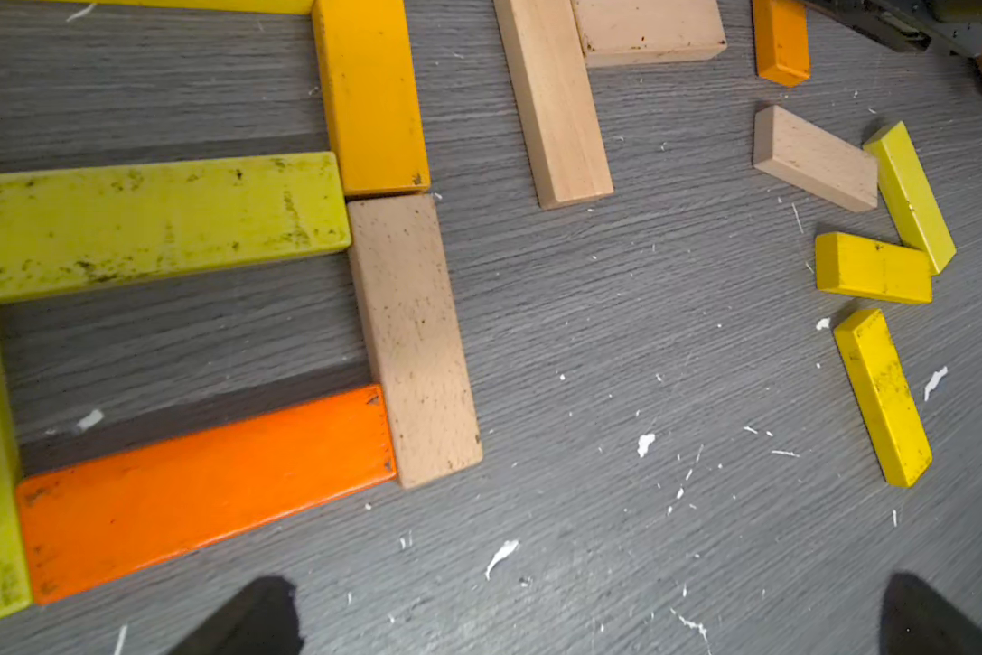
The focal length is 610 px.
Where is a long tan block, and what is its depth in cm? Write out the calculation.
Pixel: (535, 11)
Edges: (515, 93), (586, 77)
Size in pixels = √((586 − 515)² + (93 − 77)²) = 73 px
Actual size ≈ 3.1 cm
Depth = focal length × actual size / size in pixels = 610 × 3.1 / 73 = 25.9 cm
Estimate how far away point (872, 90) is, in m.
0.40
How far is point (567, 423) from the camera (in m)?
0.24
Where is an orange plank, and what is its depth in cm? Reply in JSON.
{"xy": [126, 511], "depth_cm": 15.7}
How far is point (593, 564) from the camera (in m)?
0.24
